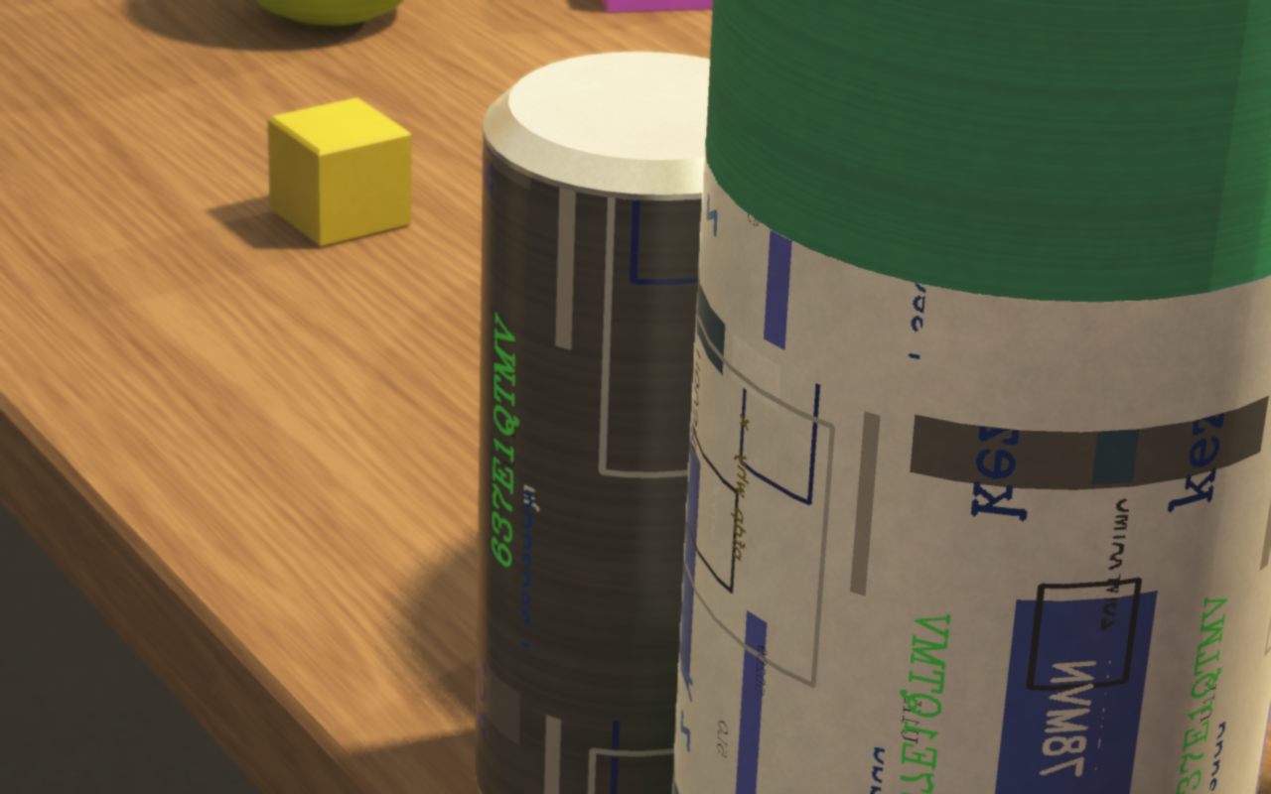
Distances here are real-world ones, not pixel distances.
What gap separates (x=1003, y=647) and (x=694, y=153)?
10.5 cm

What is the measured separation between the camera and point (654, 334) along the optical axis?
468mm

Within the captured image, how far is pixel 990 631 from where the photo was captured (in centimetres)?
39.4

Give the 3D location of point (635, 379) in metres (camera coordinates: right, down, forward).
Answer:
(0.000, -0.003, 0.472)

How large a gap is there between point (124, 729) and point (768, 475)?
1.383 metres

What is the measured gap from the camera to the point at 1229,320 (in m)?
0.379

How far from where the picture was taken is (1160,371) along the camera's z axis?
37.8cm

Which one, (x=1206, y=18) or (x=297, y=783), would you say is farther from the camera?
(x=297, y=783)

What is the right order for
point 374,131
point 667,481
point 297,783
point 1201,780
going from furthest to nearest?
point 374,131 > point 297,783 > point 667,481 > point 1201,780

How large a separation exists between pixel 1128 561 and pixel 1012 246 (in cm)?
4.9

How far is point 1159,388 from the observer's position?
37.9 cm

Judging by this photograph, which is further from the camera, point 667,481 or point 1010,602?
point 667,481

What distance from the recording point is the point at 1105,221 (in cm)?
36.6

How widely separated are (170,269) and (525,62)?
0.165 meters

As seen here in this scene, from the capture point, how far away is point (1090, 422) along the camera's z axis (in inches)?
14.94

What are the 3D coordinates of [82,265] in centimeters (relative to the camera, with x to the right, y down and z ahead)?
(-13.4, -3.2, 72.6)

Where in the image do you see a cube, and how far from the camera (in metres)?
(340, 172), 0.733 metres

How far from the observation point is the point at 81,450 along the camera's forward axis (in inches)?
25.41
